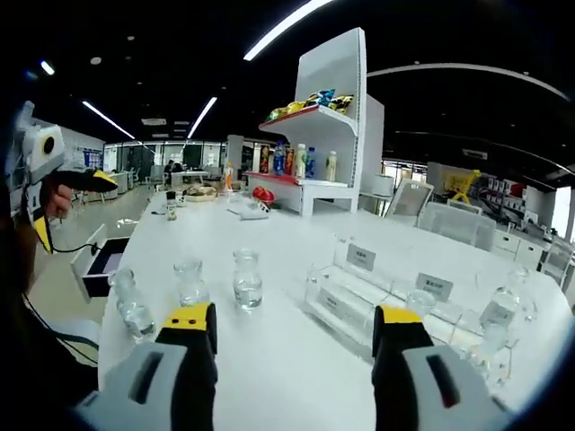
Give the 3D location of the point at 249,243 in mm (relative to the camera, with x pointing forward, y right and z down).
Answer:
(520, -128, 77)

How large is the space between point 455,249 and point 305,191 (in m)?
0.737

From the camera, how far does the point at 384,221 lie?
3.183 ft

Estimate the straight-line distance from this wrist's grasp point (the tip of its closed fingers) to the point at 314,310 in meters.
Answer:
0.174

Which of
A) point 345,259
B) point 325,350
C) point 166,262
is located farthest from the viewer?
point 166,262

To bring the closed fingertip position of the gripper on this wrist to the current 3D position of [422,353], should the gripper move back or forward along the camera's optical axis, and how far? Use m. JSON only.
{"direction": "back", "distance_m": 0.079}

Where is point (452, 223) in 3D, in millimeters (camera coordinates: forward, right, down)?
(762, 848, 35)

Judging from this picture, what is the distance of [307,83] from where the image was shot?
1.259 metres

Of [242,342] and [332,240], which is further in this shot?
[332,240]

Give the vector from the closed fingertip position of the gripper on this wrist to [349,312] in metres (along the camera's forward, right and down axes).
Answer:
(0.097, 0.062, 0.073)

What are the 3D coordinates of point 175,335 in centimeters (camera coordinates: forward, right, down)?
(6.3, -5.6, 5.6)

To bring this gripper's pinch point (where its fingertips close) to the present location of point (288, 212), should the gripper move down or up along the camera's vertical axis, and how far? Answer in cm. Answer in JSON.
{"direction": "up", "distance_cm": 7.6}

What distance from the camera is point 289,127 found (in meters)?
1.165

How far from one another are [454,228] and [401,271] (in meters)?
0.892

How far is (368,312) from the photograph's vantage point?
0.210 metres

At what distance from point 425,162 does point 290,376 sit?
21.479ft

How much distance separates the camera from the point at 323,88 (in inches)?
44.02

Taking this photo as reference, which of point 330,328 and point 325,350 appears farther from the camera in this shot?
point 330,328

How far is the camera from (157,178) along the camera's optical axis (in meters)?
4.783

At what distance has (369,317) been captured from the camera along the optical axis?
0.203 m

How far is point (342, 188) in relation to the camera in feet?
3.222

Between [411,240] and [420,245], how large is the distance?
0.222 feet

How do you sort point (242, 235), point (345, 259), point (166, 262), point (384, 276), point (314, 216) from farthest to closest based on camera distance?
point (314, 216) > point (242, 235) > point (166, 262) > point (345, 259) > point (384, 276)

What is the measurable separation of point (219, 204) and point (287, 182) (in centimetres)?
40.0

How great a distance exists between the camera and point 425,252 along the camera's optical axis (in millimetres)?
550

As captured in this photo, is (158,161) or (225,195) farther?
(158,161)

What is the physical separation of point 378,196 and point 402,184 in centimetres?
136.4
